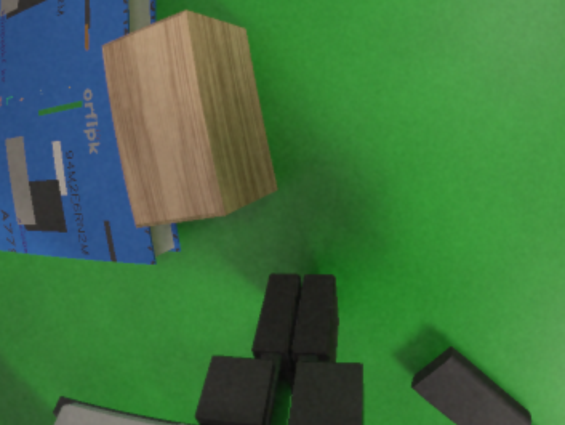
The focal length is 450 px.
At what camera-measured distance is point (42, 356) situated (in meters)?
0.22

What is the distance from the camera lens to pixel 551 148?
10.9cm

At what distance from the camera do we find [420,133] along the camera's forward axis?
0.12 m

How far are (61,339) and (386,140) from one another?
183 millimetres

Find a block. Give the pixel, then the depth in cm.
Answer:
(188, 119), 10.7 cm

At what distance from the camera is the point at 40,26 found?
0.486ft

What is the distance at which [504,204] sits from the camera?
118 mm

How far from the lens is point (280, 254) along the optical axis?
147mm

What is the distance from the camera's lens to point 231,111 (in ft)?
0.39

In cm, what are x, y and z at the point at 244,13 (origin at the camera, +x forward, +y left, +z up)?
(13.4, 1.4, 6.2)

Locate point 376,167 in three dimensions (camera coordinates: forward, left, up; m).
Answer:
(0.129, -0.027, 0.013)

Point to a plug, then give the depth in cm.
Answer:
(469, 396), 12.7 cm

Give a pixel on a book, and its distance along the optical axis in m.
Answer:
(37, 97), 0.155 m

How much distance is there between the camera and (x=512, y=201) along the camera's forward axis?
0.12 metres
